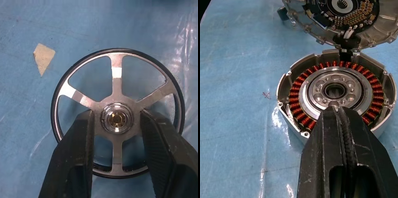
Prompt: In this picture, how far from the camera is pixel <295, 171>, in centimeters?
Response: 14.9

Prompt: Camera distance of the motor housing located at <336, 92>, in centimeters?
Response: 14.8

Prompt: please estimate depth for pixel <273, 77>
In centimeters, please.
Response: 21.5

Prompt: Which one is less deep in the scene, pixel <222, 72> or pixel <204, 140>?
Response: pixel <204, 140>

Prompt: Depth of pixel <320, 128> from the viewer, in centimeters?
Response: 7.5

Prompt: Between pixel <246, 0> and pixel <355, 66>, which is further from where the shot was taken?
Response: pixel <246, 0>

